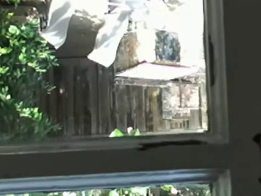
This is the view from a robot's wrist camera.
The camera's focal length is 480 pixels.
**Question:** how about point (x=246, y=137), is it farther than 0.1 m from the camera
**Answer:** Yes

